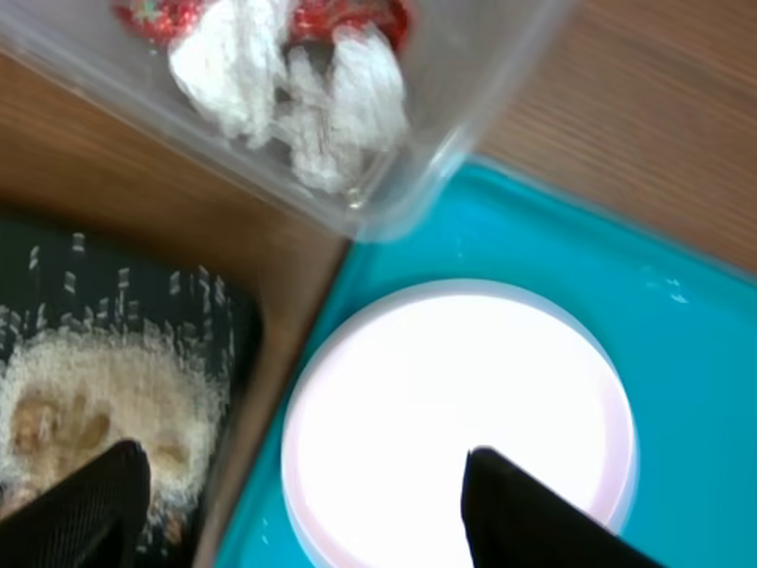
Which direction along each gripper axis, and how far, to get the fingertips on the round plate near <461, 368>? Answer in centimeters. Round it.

right by 8 centimeters; down by 9 centimeters; forward by 16 centimeters

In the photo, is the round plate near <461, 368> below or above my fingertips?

above

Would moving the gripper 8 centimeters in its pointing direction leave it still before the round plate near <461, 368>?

yes

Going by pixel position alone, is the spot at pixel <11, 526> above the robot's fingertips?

no

